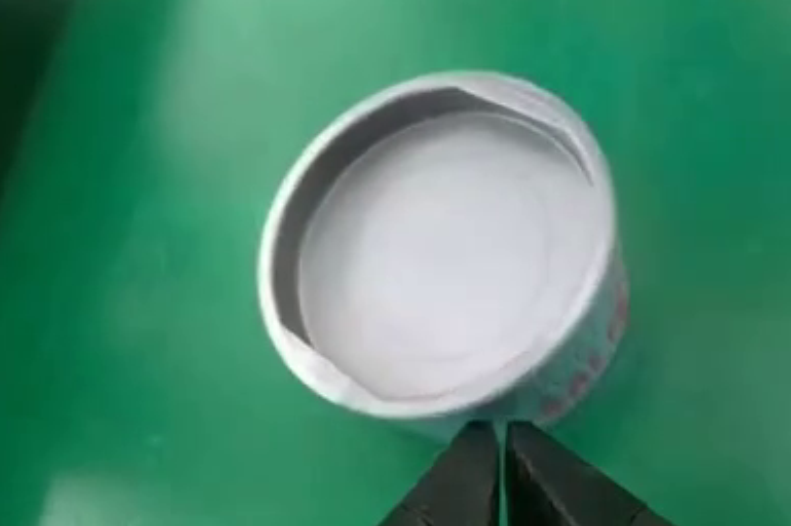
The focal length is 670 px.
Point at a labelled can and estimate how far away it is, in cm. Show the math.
Pixel: (444, 292)
Edges: (258, 273), (616, 235)
Size in the image = √((616 − 258)² + (273 − 235)²) = 360 px
Physical size ≈ 5.6 cm
Depth = focal length × physical size / size in the image = 670 × 5.6 / 360 = 10.4 cm
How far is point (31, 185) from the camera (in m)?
0.206
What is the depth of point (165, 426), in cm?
15.7
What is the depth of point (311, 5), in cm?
18.6
